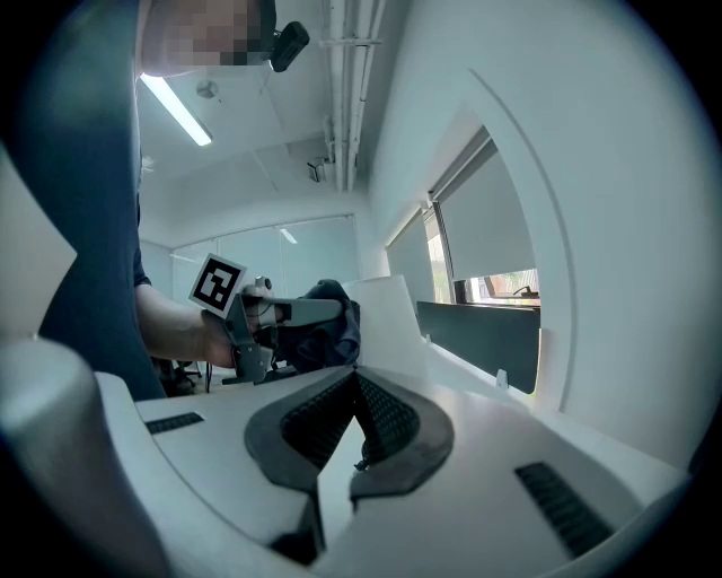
What's the depth of the point at (360,182) in this frame? No need to be exact. Answer: 2732mm
Distance of the point at (341,176) from the lens? No need to be exact. Answer: 2369mm
Distance from the point at (464,147) to the point at (272,334)? No need to be exact. Answer: 1100mm
Distance, the point at (360,182) to the point at (316,160)? No need to be exact. Answer: 834mm
